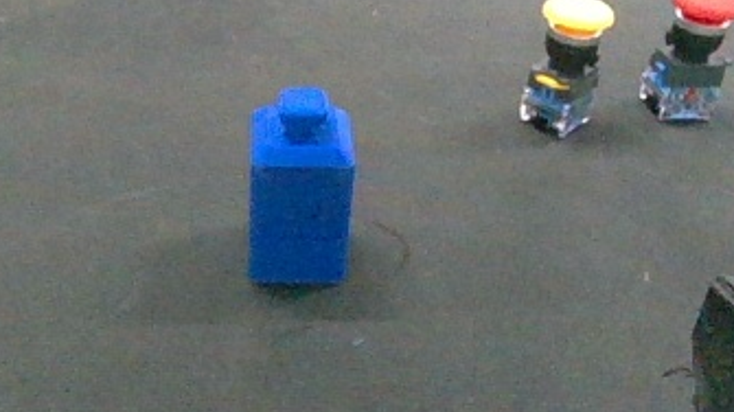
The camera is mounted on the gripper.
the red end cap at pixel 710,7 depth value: 20.3 inches
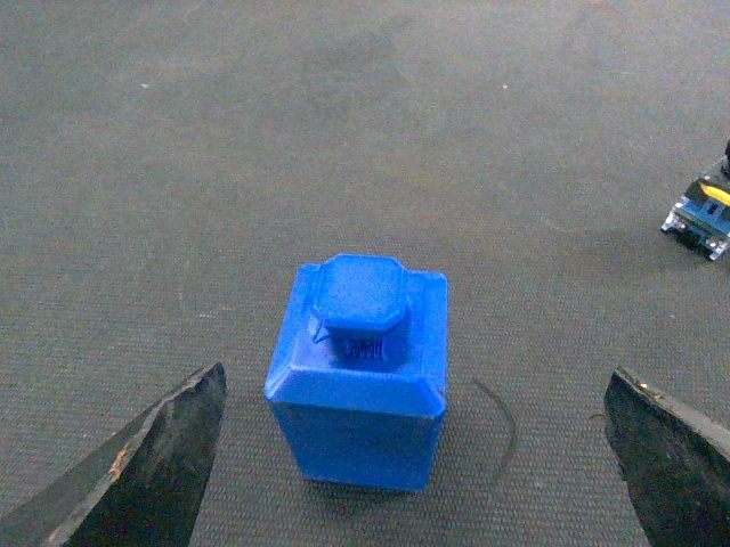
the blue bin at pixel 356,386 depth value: 4.5 inches
